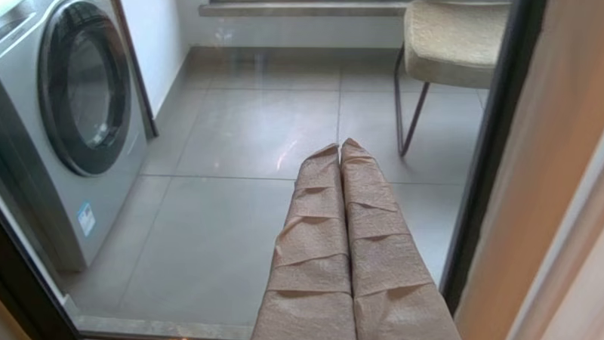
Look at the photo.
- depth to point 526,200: 44.0 cm.
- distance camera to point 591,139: 37.7 cm.
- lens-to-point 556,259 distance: 45.8 cm.
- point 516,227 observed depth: 45.9 cm.
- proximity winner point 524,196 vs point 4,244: Point 524,196.
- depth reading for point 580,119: 37.6 cm.
